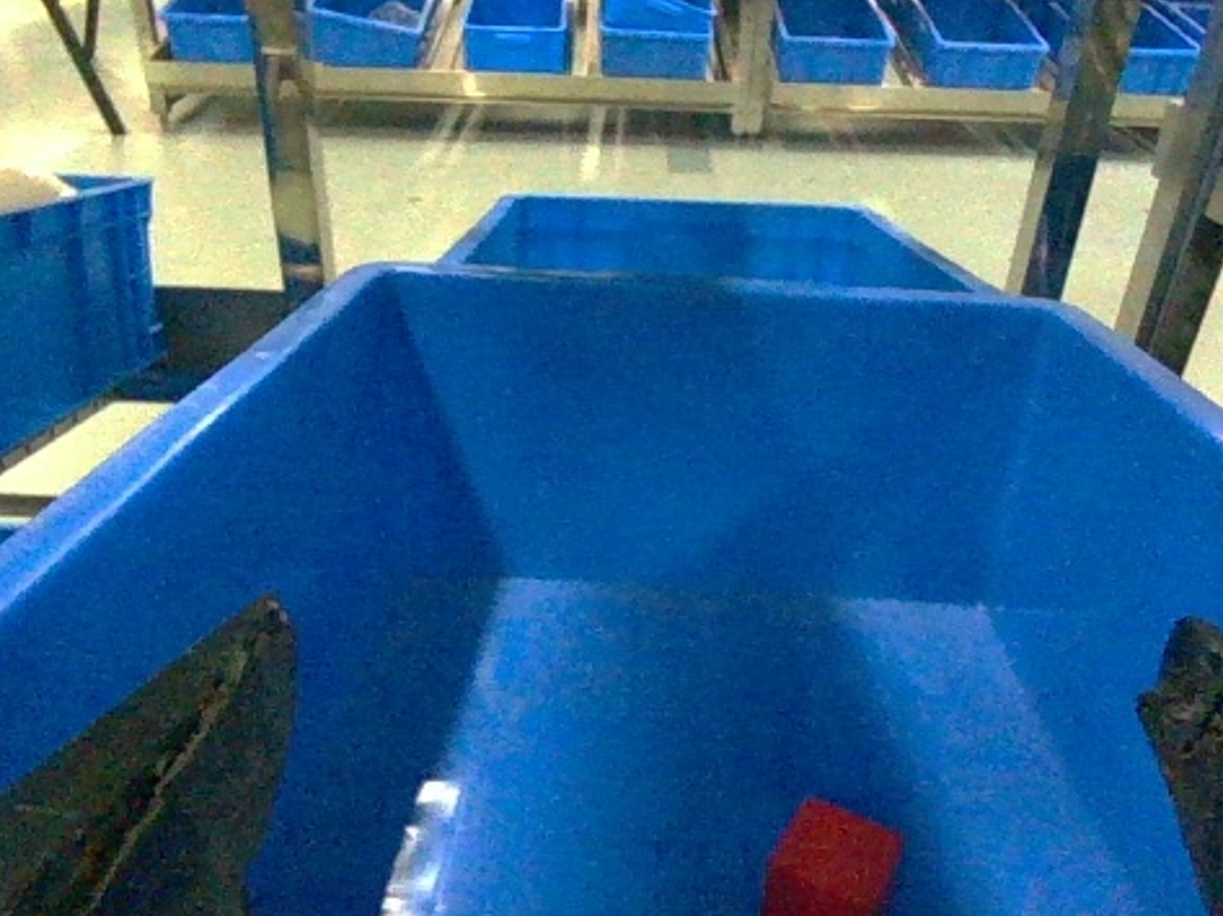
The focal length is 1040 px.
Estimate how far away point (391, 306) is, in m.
0.51
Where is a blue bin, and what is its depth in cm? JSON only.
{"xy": [427, 436], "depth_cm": 53.6}
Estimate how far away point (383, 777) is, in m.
0.42
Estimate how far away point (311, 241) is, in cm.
91.3
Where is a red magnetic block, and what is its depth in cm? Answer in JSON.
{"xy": [831, 891], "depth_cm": 32.8}
